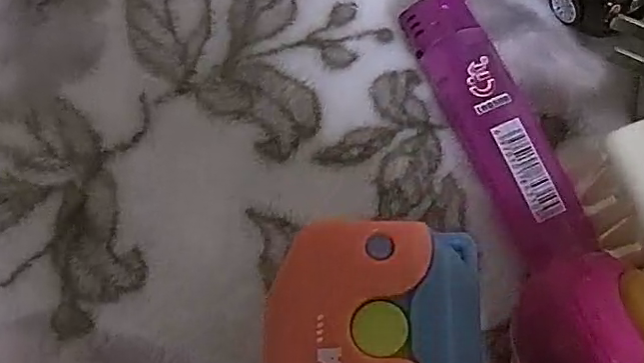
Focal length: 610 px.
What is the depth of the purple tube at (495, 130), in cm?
15.6
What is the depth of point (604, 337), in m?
0.11
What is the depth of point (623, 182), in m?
0.13
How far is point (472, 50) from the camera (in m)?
0.15
